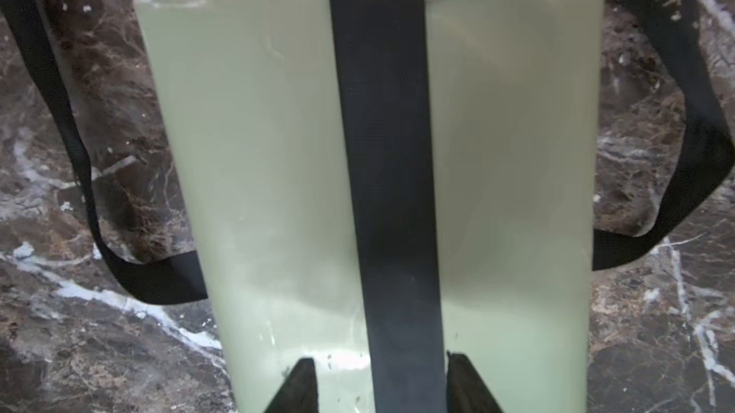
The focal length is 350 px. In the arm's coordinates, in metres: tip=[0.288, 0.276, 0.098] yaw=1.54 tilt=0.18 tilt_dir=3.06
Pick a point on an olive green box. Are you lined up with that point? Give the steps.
Olive green box: at (253, 139)
Where the gripper would land: (382, 329)
Offset right in the picture ≈ -0.037 m
Offset up in the picture ≈ 0.058 m
Picture right, in the arm's axes = (cos(yaw), sin(yaw)) = (cos(1.54), sin(1.54)) = (0.031, 1.000)
Picture up, in the arm's axes = (-sin(yaw), cos(yaw)) = (-1.000, 0.031)
Move = offset right * picture right + offset up * picture up = -0.037 * (0.031, 1.000) + 0.058 * (-1.000, 0.031) = (-0.059, -0.035) m
New position = tip + move = (0.288, 0.276) + (-0.059, -0.035) = (0.229, 0.241) m
Distance to move = sqrt((-0.059)^2 + (-0.035)^2) = 0.069 m
Lined up (within 0.02 m)? 0.069 >= 0.02, so no
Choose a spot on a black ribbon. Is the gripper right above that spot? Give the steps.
Black ribbon: at (378, 139)
Where the gripper would land: (382, 329)
Offset right in the picture ≈ -0.002 m
Offset up in the picture ≈ 0.058 m
Picture right, in the arm's axes = (cos(yaw), sin(yaw)) = (cos(1.54), sin(1.54)) = (0.031, 1.000)
Picture up, in the arm's axes = (-sin(yaw), cos(yaw)) = (-1.000, 0.031)
Move = offset right * picture right + offset up * picture up = -0.002 * (0.031, 1.000) + 0.058 * (-1.000, 0.031) = (-0.058, 0.000) m
New position = tip + move = (0.288, 0.276) + (-0.058, 0.000) = (0.230, 0.276) m
Distance to move = sqrt((-0.058)^2 + 0.000^2) = 0.058 m
Lined up (within 0.02 m)? 0.058 >= 0.02, so no
